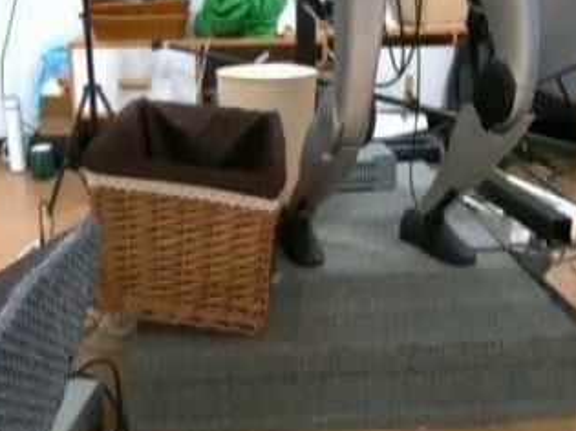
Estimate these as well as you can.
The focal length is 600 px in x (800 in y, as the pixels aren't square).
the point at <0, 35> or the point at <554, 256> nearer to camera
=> point at <554, 256>
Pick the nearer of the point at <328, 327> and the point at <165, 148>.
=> point at <328, 327>
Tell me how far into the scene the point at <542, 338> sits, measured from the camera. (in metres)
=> 0.96
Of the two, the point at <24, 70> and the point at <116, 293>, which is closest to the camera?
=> point at <116, 293>
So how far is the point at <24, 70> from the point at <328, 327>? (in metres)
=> 1.98
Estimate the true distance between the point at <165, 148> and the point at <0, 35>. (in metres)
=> 1.55
